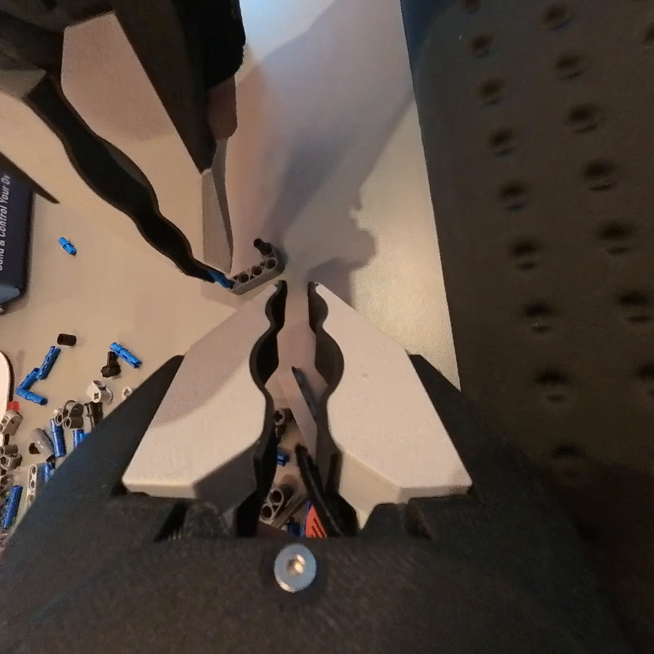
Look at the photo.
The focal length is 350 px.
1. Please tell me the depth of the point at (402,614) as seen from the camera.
about 1.8 inches
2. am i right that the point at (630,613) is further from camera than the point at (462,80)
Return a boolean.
false
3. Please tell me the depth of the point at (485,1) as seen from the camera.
about 5.6 inches
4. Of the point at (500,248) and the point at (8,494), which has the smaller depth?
the point at (500,248)
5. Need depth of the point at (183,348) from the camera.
about 7.4 inches
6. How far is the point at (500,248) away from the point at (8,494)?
about 12.2 inches
